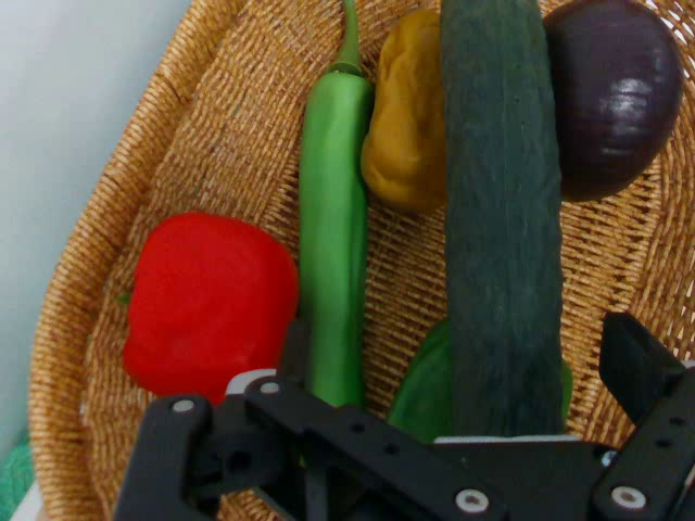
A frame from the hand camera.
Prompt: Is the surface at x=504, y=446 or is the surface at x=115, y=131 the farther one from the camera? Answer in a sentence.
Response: The surface at x=115, y=131 lies farther out.

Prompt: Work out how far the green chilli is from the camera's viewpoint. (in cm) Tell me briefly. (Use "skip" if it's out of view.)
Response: Approximately 28.1 cm.

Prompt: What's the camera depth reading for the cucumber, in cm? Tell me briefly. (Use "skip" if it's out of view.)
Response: 21.4 cm or so.

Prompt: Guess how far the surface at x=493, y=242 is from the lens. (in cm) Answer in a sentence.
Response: Its depth is about 21.2 cm.

